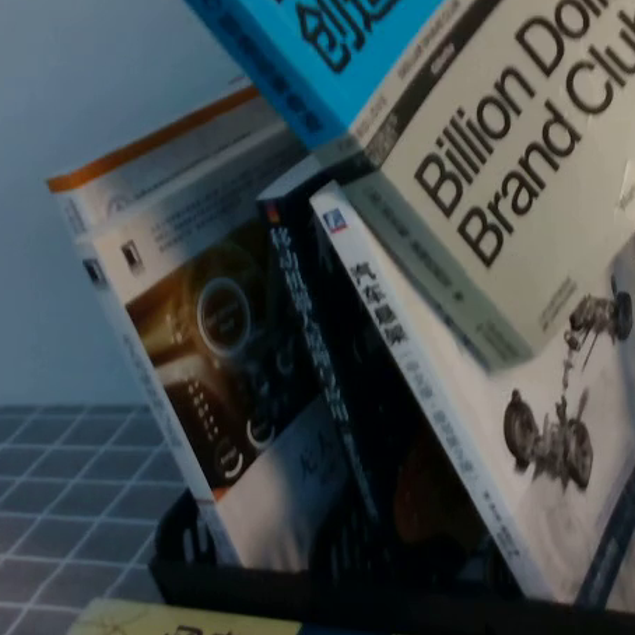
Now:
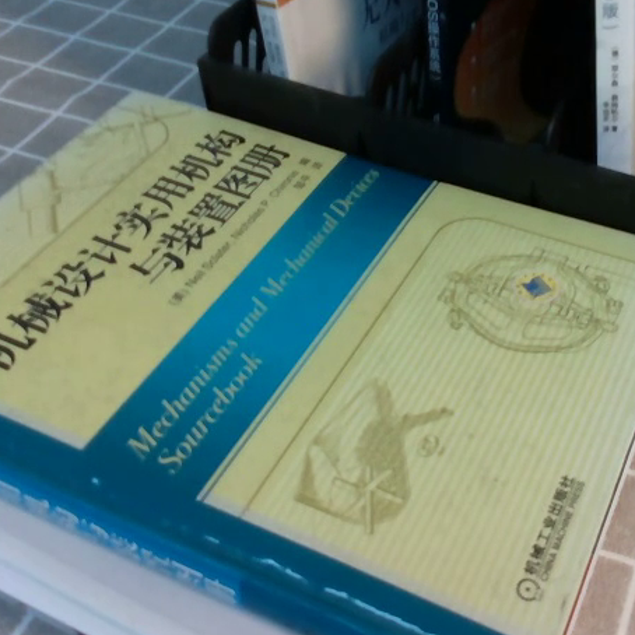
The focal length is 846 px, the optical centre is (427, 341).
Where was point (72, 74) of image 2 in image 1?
[41, 559]
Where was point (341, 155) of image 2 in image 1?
[297, 627]
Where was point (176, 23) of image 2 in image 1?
[138, 479]
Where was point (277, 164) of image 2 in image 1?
out of view
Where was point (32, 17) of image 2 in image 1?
[1, 503]
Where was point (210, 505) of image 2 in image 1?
out of view
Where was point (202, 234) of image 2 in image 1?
out of view
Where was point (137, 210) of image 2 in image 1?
out of view
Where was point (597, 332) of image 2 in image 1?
out of view
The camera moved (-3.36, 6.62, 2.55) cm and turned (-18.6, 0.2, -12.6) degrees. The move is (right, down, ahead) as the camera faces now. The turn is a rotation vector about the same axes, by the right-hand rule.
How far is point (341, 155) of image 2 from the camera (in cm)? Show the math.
Same point in image 1: (297, 627)
Lens distortion: small
Without the rotation = (297, 627) rotated by (18.6, -0.2, 12.6) degrees = (273, 311)
Parallax in y = 311 - 155 = 156 px
Pixels from centre = 311 - 341 = -30 px
Depth = (focal length × move down - pixels from centre × move ahead) / parallax = (846 × 6.62 - (-30) × 2.55) / 156 = (5600.52 - (-76.5)) / 156 = 5677.02 / 156 = 36.4 cm
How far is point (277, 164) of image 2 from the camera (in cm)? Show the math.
Same point in image 1: out of view, so can't triangulate
Depth by eye ≈ 36.6 cm
